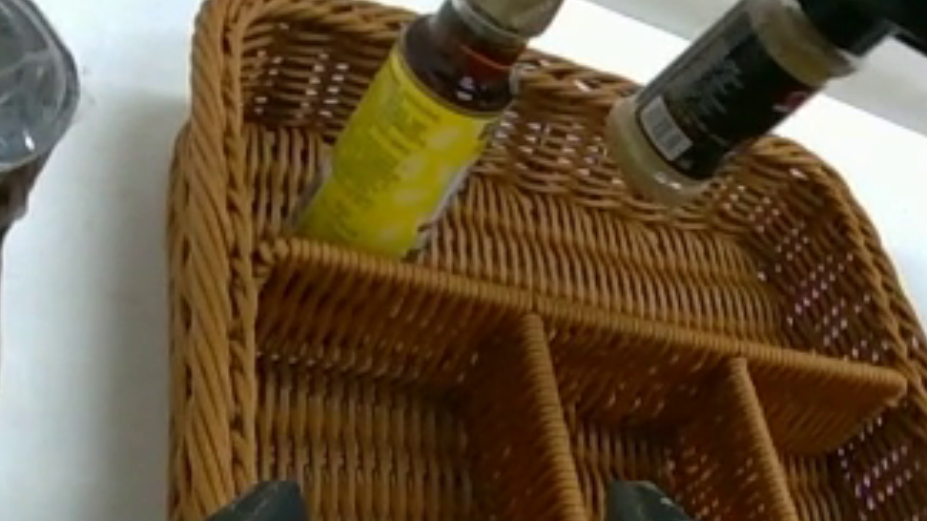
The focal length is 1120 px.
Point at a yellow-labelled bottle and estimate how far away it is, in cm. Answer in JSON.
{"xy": [396, 167], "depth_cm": 32.5}
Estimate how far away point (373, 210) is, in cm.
33.7
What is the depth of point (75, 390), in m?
0.330
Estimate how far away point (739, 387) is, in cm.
38.3
